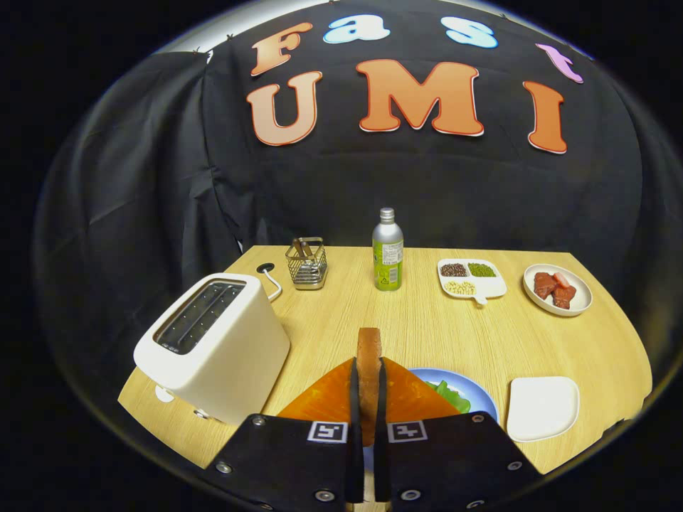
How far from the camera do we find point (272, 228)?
1046 mm

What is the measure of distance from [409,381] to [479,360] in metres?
0.312

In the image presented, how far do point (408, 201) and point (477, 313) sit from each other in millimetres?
464

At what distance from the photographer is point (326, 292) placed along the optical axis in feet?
1.811

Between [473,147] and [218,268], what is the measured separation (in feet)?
3.788

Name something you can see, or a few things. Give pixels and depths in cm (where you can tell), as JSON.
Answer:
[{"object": "green-labelled bottle", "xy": [388, 250], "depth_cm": 47.5}, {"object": "wooden table", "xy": [420, 334], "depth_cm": 39.3}, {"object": "white toaster", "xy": [213, 349], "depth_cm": 20.7}, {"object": "leafy greens", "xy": [452, 395], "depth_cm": 24.5}, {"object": "divided white dish", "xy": [487, 287], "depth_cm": 46.2}, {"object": "white tray", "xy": [543, 407]}]

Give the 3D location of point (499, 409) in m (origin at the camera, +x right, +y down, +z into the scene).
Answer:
(0.222, 0.259, 0.205)

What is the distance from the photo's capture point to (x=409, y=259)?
0.653m

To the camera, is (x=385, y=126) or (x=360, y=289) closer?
(x=360, y=289)

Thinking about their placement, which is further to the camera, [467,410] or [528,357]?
[528,357]

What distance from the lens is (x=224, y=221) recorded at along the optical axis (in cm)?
97.4

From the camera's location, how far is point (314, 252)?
0.577 metres

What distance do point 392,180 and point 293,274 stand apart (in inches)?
17.79

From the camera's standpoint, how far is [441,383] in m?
0.267

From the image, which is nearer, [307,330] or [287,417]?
[287,417]

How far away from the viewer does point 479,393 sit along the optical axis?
225 millimetres

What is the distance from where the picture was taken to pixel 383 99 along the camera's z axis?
54.3cm

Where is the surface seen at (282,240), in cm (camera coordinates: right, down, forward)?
(-27.2, -8.5, 105.1)
